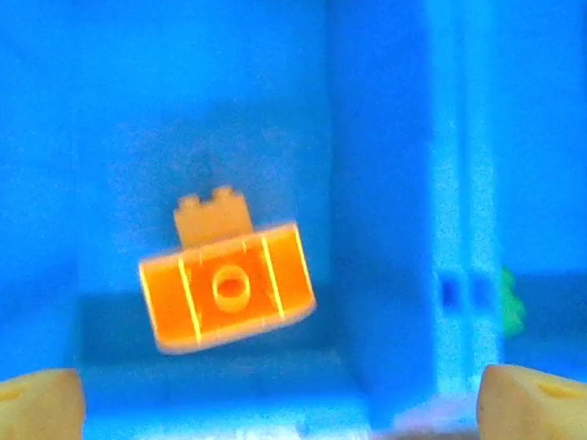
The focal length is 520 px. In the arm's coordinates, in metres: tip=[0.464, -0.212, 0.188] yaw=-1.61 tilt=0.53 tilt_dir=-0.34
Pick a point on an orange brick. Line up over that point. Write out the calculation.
Orange brick: at (228, 288)
Going straight down, the gripper lands at: (234, 317)
Offset right in the image ≈ -0.001 m
Offset up in the image ≈ 0.010 m
Image right, in the arm's axes = (cos(yaw), sin(yaw)) = (cos(-1.61), sin(-1.61)) = (-0.039, -0.999)
Image up, in the arm's axes = (-sin(yaw), cos(yaw)) = (0.999, -0.039)
Move = offset right × image right + offset up × image up = -0.001 × (-0.039, -0.999) + 0.010 × (0.999, -0.039) = (0.010, 0.001) m
New position = tip + move = (0.464, -0.212) + (0.010, 0.001) = (0.474, -0.211) m
Length of the move = √(0.010² + 0.001²) = 0.010 m
Lined up to begin with (within 0.02 m)? 0.010 < 0.02, so yes
